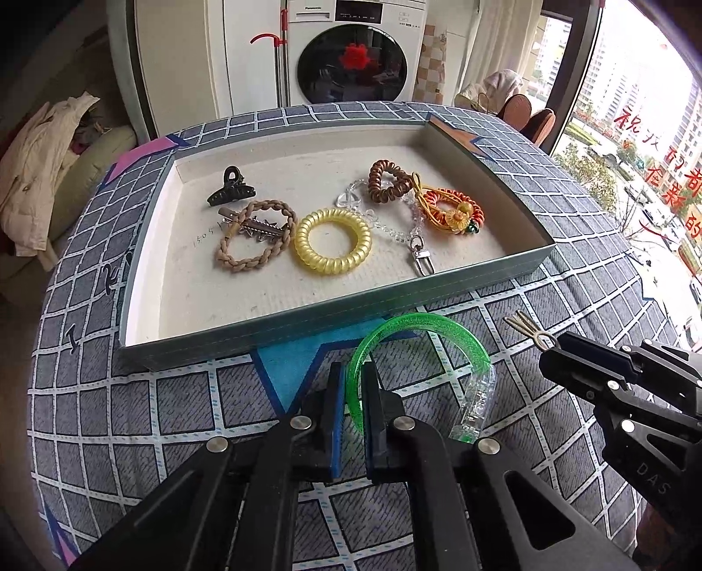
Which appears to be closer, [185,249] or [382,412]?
[382,412]

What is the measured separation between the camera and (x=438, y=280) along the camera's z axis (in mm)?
138

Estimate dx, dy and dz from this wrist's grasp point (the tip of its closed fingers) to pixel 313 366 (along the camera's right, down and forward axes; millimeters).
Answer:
(-22, 0, 11)

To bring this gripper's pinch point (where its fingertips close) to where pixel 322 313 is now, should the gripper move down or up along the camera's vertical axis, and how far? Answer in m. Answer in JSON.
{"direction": "up", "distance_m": 0.029}

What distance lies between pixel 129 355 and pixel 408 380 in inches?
6.00

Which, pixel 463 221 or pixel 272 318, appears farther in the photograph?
pixel 463 221

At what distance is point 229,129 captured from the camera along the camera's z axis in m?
0.305

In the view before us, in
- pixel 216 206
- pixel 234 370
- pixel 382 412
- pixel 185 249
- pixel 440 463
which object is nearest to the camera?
pixel 440 463

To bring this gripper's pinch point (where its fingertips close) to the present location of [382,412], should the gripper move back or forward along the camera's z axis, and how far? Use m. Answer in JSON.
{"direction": "back", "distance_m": 0.044}

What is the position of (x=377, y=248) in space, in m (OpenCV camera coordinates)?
(0.016, -0.036, 0.184)

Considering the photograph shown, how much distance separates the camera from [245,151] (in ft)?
0.752

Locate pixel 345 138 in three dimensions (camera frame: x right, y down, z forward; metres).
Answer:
(-0.009, -0.175, 0.255)

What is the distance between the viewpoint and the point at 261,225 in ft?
0.588

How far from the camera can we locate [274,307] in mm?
156

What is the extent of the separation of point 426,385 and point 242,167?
0.846 feet

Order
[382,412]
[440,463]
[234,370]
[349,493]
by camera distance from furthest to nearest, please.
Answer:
[234,370], [349,493], [382,412], [440,463]

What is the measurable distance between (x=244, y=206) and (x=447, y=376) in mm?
196

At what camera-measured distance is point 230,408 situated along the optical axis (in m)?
0.125

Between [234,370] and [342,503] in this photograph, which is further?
[234,370]

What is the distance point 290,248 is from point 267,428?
0.378 ft

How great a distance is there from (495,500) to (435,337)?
0.376 feet

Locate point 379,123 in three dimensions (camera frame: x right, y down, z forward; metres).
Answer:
(0.028, -0.195, 0.252)

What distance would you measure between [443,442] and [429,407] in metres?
0.068

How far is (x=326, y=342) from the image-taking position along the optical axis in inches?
5.86

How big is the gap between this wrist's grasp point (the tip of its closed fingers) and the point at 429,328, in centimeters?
4.8

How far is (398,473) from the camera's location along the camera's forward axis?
0.065m

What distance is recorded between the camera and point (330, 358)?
0.144 meters
